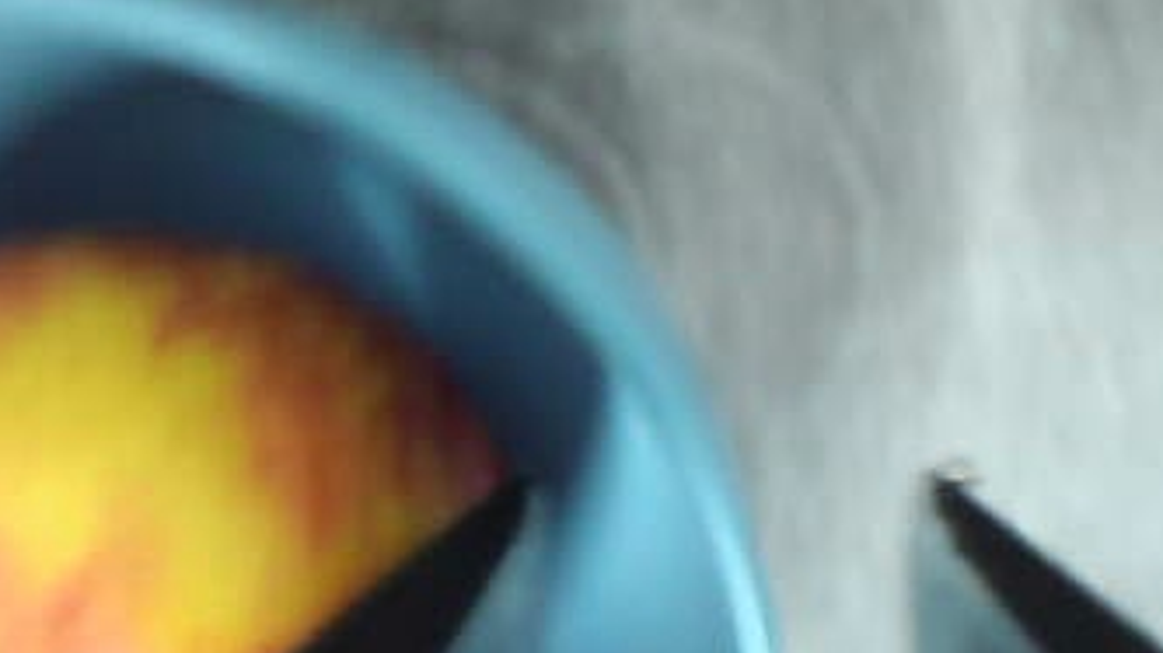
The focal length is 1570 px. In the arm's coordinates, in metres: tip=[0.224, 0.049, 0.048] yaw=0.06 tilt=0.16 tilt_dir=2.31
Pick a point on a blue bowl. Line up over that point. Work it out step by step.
Blue bowl: pixel (665, 602)
Going straight down, the gripper lands at: (739, 515)
Offset right in the image: about -0.008 m
Offset up in the image: about -0.015 m
Image right, in the arm's axes = (cos(yaw), sin(yaw)) = (cos(0.06), sin(0.06)) = (0.998, 0.060)
Image up, in the arm's axes = (-sin(yaw), cos(yaw)) = (-0.060, 0.998)
Move = offset right * image right + offset up * image up = -0.008 * (0.998, 0.060) + (-0.015) * (-0.060, 0.998) = (-0.007, -0.015) m
Target = tip + move = (0.224, 0.049) + (-0.007, -0.015) = (0.217, 0.034) m
Length of the move = sqrt((-0.007)^2 + (-0.015)^2) = 0.017 m
Lined up to begin with (within 0.02 m)? 0.017 < 0.02, so yes
